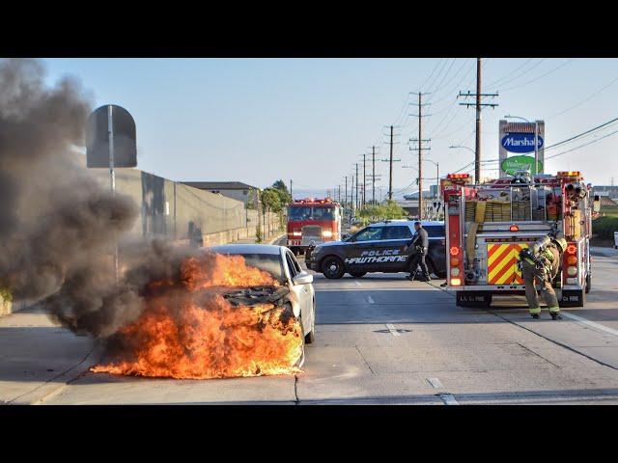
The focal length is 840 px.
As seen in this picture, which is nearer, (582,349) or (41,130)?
(41,130)

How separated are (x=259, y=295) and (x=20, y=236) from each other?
2988 mm

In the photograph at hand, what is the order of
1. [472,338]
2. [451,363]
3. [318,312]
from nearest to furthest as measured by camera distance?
[451,363]
[472,338]
[318,312]

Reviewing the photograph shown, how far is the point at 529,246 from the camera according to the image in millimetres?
16750

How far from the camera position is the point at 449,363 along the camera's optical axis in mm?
11133

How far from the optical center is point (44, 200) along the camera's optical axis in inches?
363

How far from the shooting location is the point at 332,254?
26953mm

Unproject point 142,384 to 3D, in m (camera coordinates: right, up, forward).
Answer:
(-1.96, -1.80, 9.88)

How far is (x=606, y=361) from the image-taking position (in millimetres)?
11070

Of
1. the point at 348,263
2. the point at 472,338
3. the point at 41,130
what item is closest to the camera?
the point at 41,130

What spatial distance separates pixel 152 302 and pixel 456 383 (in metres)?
3.82

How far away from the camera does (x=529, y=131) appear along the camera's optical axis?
47.2 meters

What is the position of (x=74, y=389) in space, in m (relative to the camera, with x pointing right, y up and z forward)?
(-2.72, -1.84, 9.78)

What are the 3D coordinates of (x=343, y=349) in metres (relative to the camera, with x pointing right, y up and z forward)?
(0.51, -1.75, 12.42)

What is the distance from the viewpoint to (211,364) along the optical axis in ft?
33.2

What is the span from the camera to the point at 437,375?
10242mm

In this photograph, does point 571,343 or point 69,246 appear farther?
point 571,343

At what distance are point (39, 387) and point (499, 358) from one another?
5.97m

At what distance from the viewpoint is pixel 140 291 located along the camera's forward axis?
10508mm

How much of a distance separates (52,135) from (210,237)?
3530cm

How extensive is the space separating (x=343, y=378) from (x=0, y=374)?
425 centimetres

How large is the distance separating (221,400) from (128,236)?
2919 millimetres

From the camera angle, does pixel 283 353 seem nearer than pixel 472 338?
Yes
